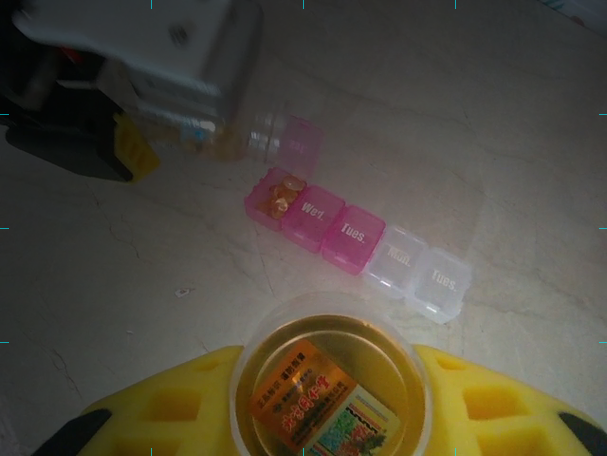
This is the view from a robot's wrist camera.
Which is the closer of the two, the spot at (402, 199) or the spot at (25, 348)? spot at (25, 348)
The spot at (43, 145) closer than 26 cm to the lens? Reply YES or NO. YES
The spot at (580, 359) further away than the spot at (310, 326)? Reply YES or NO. YES
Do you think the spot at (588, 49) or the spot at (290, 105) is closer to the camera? spot at (290, 105)
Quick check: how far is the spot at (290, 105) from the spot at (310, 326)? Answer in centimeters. 27.3
